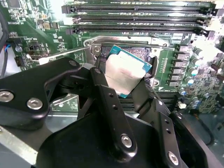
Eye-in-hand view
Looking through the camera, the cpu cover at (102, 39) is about 16 cm away.
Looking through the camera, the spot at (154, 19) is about 15 cm away.
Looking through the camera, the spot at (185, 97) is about 21 cm away.
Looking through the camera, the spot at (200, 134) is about 20 cm away.
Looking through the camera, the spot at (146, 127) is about 9 cm away.
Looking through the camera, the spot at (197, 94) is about 21 cm away.
